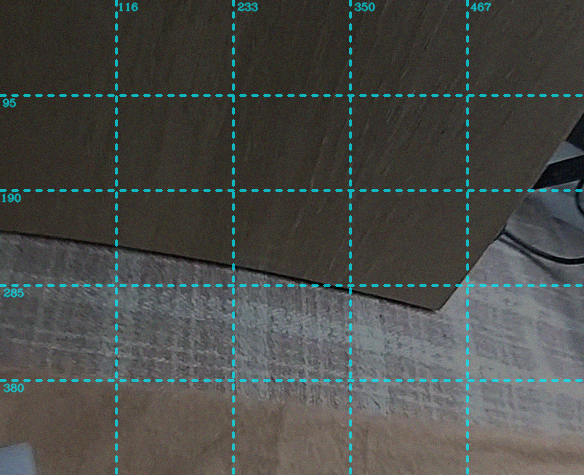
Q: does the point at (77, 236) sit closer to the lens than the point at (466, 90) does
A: no
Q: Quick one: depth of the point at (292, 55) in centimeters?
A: 13.5 centimetres
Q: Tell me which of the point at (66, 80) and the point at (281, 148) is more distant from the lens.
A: the point at (281, 148)
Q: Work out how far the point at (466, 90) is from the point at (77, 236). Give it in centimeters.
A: 13.3 centimetres
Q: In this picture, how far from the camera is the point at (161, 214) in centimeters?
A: 16.7 centimetres
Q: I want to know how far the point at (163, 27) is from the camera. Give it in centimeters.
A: 12.6 centimetres
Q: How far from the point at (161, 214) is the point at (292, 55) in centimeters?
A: 6.8 centimetres
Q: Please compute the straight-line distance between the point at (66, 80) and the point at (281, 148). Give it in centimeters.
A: 6.4 centimetres
